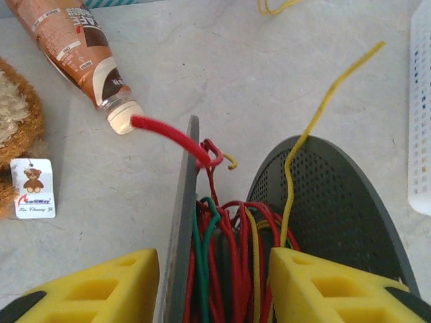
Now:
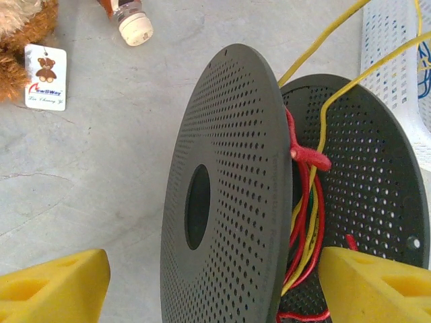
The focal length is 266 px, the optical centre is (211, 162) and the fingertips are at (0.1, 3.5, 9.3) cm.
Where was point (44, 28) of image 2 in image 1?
[26, 141]
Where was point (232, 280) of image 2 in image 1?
out of view
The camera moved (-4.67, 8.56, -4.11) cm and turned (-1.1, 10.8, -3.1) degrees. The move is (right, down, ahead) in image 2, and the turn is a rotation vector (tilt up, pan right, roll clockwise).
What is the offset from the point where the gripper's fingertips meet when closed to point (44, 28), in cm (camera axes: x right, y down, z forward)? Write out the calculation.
Same point in image 1: (26, 141)
Lens distortion: small
Without the rotation = (26, 141) rotated by (1.1, -10.8, 3.1) degrees = (-59, 118)
Parallax in x = -59 − 44 = -103 px
Pixels from centre = -59 − 211 = -270 px
Depth = (focal length × move right − pixels from centre × move ahead) ÷ parallax = (266 × (-4.67) − (-270) × (-4.11)) ÷ (-103) = (-1242.22 − 1109.7) ÷ (-103) = -2351.92 ÷ (-103) = 22.8 cm
Right of the camera ≈ -14.5 cm
Down from the camera ≈ -11.7 cm
Offset = (right, down, depth) − fingertips = (-14.5, -11.7, 22.8) − (0.1, 3.5, 9.3) = (-14.6, -15.2, 13.5) cm
Between the fingers? no
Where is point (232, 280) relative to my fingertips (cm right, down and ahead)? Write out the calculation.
Same point in image 1: out of view, so can't triangulate
Depth by eye ≈ 10.6 cm
Right of the camera = (x − centre x) × depth ÷ focal length = (232 − 211) × 10.6 ÷ 266 = 0.8 cm
Down from the camera = (y − centre y) × depth ÷ focal length = (280 − 162) × 10.6 ÷ 266 = 4.7 cm
Offset = (right, down, depth) − fingertips = (0.8, 4.7, 10.6) − (0.1, 3.5, 9.3) = (0.7, 1.2, 1.3) cm
Between the fingers? maybe
